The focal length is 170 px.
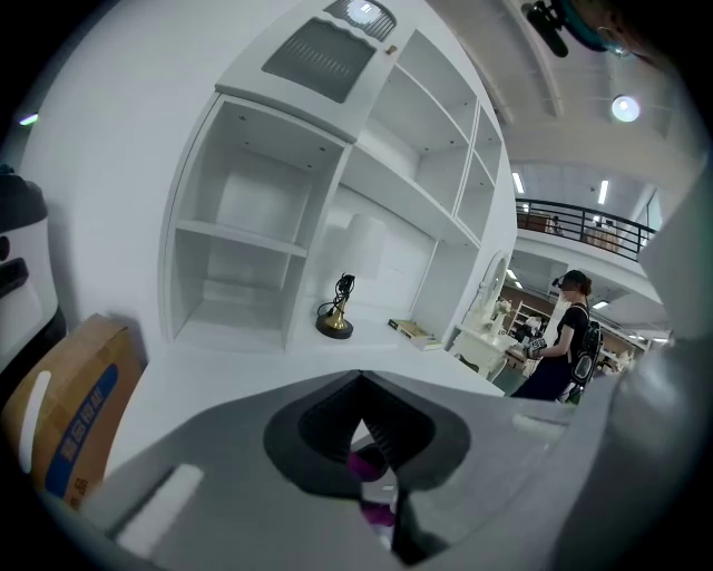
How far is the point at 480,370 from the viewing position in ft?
3.637

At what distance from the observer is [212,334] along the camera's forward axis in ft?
1.034

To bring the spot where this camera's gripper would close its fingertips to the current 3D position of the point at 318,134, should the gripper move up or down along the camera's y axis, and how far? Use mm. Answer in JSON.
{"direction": "up", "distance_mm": 352}

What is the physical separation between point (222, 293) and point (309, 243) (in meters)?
0.366

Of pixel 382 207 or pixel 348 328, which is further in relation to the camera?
pixel 382 207

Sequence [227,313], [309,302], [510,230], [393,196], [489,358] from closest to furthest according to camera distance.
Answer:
[227,313] → [393,196] → [309,302] → [489,358] → [510,230]

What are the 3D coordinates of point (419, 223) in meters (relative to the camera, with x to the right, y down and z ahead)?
(0.265, -0.283, 0.688)

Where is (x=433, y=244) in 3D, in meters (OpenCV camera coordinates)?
(0.412, -0.239, 0.867)

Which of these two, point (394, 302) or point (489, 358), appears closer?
point (394, 302)

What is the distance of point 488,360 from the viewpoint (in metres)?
1.079

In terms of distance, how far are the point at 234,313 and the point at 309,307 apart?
0.852 ft

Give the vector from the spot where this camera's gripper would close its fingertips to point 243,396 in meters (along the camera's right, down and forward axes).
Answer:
(-0.212, 0.138, 0.120)

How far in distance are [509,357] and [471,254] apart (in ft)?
4.570

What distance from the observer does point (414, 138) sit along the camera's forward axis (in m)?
0.530

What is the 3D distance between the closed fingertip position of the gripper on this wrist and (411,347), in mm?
626

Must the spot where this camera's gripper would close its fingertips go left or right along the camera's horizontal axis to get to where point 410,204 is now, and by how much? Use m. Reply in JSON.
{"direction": "right", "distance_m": 0.164}

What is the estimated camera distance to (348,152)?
0.291 meters

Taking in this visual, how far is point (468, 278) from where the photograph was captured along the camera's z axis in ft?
2.281

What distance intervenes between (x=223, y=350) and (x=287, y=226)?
1.306 ft

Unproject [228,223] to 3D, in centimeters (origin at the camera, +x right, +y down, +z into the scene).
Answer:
(-38.9, -19.3, 41.1)

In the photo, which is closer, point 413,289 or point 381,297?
point 381,297

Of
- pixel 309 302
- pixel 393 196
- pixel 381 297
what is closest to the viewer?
pixel 393 196

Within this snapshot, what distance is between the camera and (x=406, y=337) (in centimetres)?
74.6

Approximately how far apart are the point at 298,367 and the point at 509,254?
254.1 cm

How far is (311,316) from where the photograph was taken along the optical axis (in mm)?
609

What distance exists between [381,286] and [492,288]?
5.667ft

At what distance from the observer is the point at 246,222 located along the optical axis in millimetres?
436
